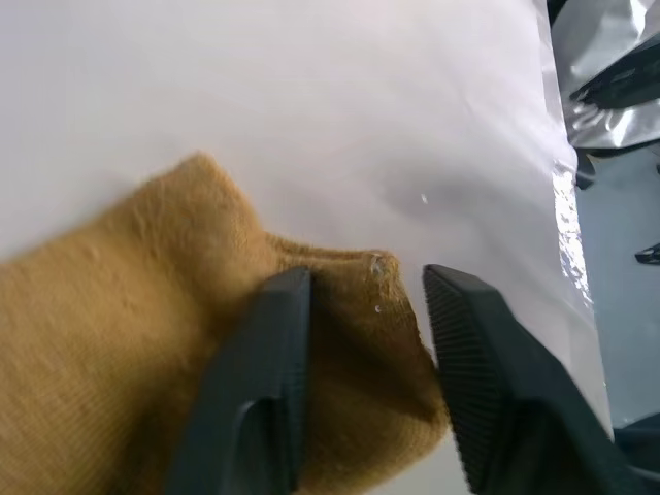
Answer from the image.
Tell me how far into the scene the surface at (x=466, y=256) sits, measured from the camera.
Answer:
16.6 cm
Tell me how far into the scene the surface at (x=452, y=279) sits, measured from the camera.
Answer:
8.7 cm
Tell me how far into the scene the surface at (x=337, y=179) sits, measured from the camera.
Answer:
14.7 cm
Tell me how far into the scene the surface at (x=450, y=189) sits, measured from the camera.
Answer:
18.4 cm
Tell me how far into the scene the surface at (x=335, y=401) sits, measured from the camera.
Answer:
8.7 cm
